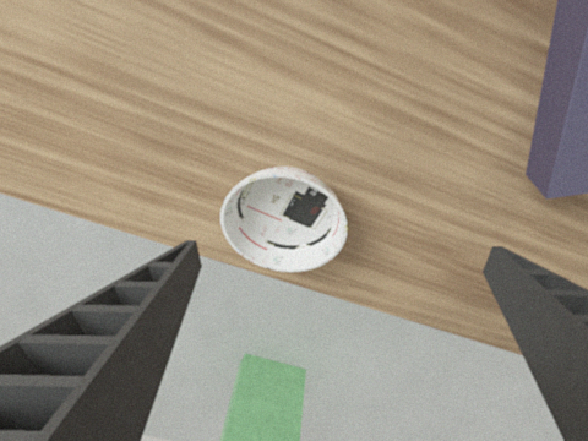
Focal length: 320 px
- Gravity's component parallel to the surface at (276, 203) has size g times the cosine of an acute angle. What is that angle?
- Approximately 90 degrees
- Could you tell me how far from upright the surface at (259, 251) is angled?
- Approximately 18 degrees
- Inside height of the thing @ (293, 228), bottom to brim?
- Approximately 1.5 cm
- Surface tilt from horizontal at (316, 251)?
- Approximately 70 degrees
